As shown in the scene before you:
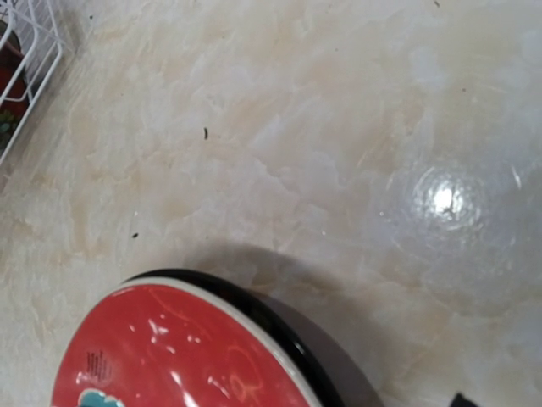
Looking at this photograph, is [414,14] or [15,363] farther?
[15,363]

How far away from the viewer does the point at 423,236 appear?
16.7 cm

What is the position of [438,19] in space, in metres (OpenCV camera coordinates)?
(0.078, -0.083, 0.179)

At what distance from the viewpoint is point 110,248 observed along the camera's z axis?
29.1 cm

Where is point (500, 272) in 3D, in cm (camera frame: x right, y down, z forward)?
(8.6, 2.5, 14.7)

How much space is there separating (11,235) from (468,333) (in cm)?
42.5

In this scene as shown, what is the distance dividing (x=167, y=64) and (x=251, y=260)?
0.529 ft

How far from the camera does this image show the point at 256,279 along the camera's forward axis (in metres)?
0.212

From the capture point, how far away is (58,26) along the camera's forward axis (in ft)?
1.452

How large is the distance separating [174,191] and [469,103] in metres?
0.173

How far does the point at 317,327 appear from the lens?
18.7 cm

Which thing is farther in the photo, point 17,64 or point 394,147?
point 17,64

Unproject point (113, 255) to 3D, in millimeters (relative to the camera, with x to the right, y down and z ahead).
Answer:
(-106, 36, 288)

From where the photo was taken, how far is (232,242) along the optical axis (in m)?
0.226

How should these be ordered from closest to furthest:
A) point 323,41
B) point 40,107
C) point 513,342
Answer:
point 513,342, point 323,41, point 40,107

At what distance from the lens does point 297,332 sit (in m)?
0.192

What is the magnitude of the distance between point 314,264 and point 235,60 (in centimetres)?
13.4

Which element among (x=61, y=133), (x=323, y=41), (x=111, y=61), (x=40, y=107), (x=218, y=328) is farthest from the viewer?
(x=40, y=107)

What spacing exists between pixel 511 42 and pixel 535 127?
39mm

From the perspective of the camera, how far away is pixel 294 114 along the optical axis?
0.714ft

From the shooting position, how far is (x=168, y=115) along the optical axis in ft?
0.916

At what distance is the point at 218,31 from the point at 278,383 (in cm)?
21.5

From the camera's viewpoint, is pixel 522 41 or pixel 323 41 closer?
pixel 522 41
